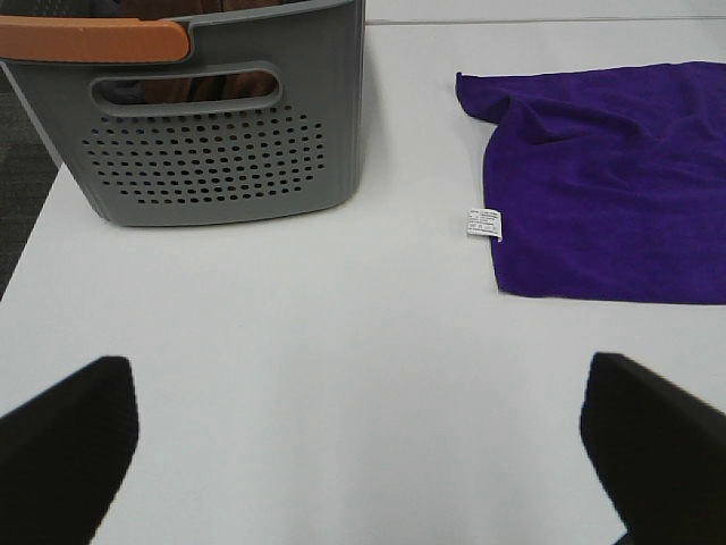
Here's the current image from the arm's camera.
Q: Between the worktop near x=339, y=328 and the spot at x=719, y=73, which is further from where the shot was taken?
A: The spot at x=719, y=73.
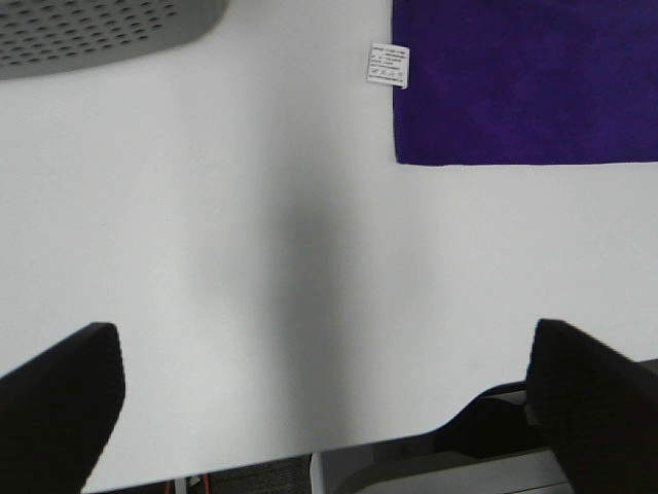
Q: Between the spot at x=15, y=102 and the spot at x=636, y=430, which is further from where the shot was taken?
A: The spot at x=15, y=102.
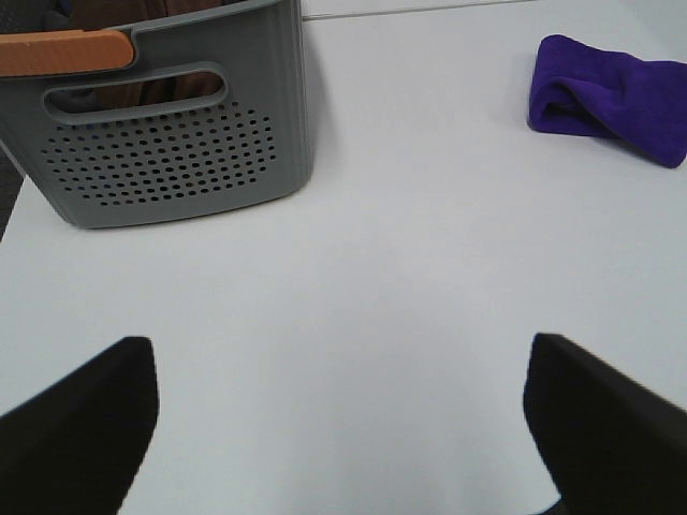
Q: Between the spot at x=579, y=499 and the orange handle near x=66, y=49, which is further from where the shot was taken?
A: The orange handle near x=66, y=49.
